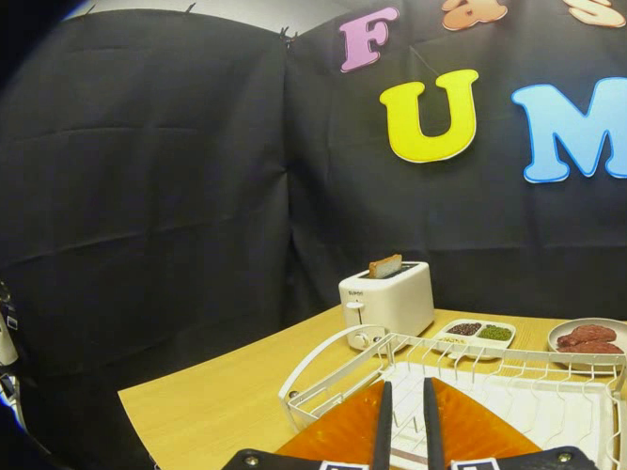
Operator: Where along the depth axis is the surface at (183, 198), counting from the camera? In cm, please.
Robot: 90.8 cm
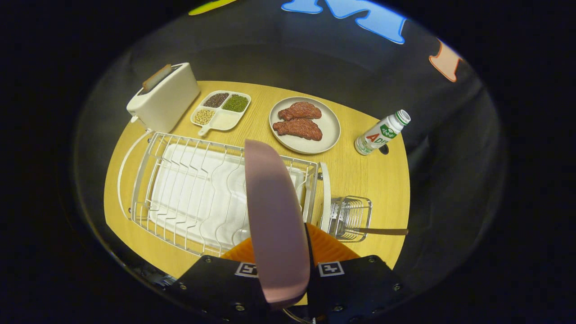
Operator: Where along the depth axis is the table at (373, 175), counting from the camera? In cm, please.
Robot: 39.7 cm
